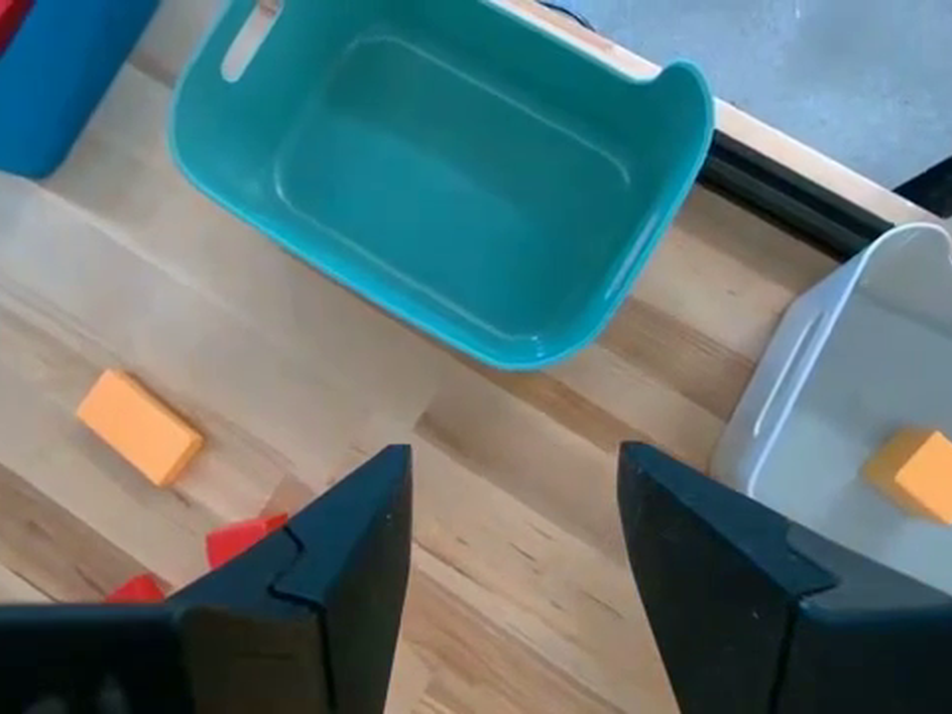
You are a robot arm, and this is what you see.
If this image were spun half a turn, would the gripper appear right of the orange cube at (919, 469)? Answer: yes
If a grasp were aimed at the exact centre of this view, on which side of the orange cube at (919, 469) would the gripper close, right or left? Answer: left
